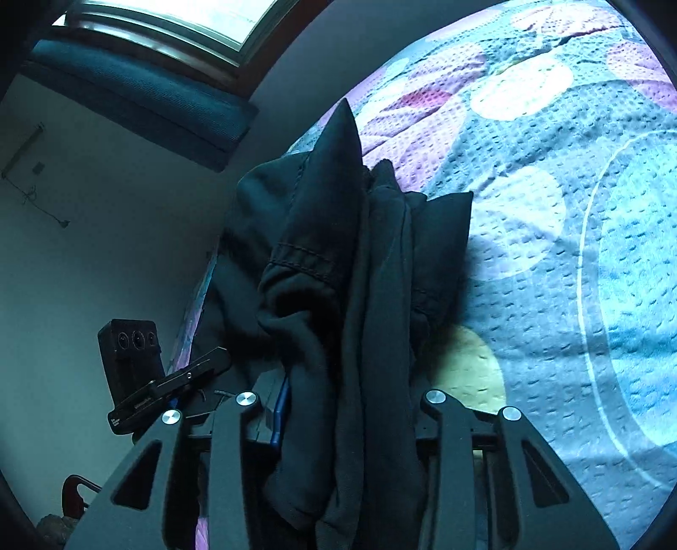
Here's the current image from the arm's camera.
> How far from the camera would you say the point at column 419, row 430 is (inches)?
approx. 2.6 inches
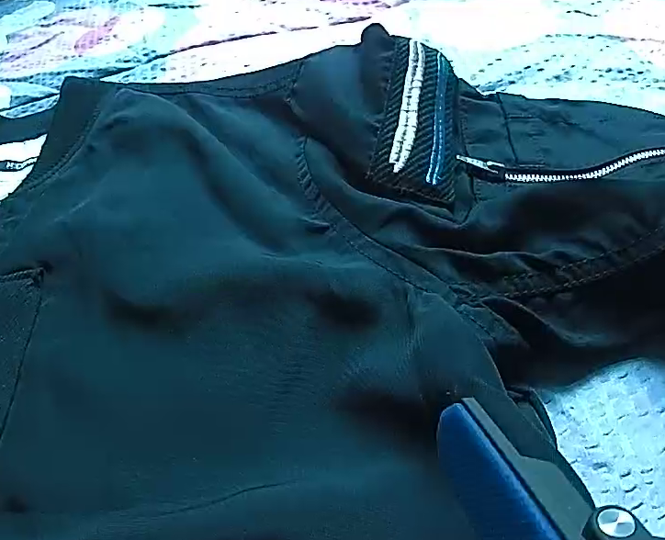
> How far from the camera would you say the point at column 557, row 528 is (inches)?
approx. 3.1 inches
